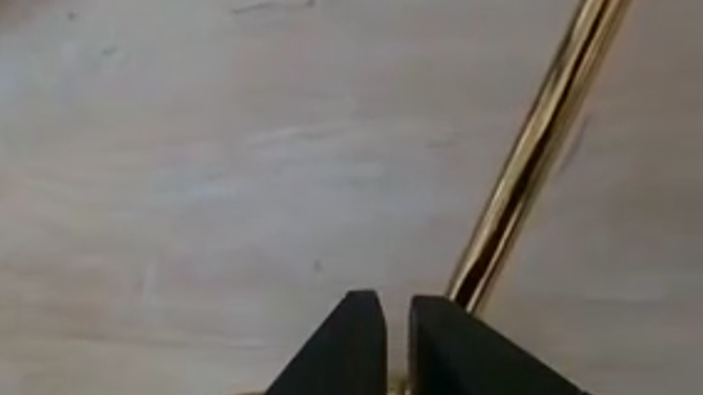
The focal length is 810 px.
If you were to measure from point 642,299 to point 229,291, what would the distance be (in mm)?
84

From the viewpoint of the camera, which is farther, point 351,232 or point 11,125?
point 11,125

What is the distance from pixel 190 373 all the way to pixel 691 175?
0.379 feet

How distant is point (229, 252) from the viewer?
173 mm

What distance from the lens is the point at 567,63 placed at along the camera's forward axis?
0.133 m

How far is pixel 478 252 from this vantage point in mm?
146

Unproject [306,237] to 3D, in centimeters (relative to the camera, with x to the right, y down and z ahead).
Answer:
(-0.9, 0.8, 16.3)

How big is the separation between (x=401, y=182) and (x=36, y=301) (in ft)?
0.357

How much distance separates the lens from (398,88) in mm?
147

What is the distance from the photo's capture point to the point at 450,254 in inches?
5.89

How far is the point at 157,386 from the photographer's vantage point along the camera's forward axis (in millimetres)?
190

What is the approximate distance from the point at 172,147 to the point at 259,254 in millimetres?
31

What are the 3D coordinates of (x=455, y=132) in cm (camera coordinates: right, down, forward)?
(1.8, -1.2, 14.4)

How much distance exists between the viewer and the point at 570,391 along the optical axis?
77 millimetres

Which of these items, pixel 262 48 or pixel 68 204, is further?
pixel 68 204

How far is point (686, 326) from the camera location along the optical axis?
0.440ft

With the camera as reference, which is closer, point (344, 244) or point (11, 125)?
point (344, 244)

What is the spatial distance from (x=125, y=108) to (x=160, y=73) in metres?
0.013

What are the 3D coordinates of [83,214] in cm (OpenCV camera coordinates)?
(-6.5, 0.4, 19.0)

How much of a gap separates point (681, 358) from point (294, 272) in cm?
7.4

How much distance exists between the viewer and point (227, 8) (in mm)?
160
